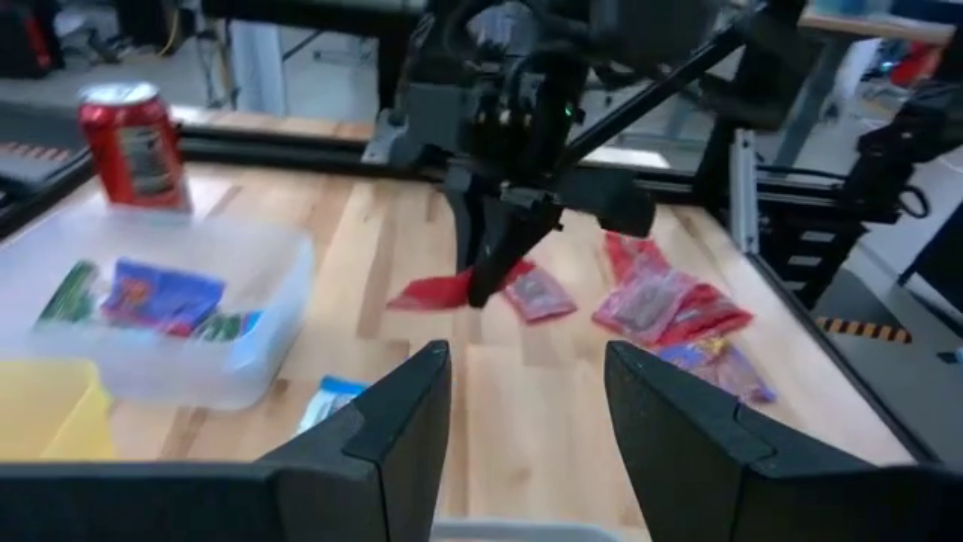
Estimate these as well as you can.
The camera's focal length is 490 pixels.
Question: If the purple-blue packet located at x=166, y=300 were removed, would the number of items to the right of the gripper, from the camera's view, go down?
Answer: No.

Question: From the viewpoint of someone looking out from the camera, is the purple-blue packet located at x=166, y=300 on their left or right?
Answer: Left.

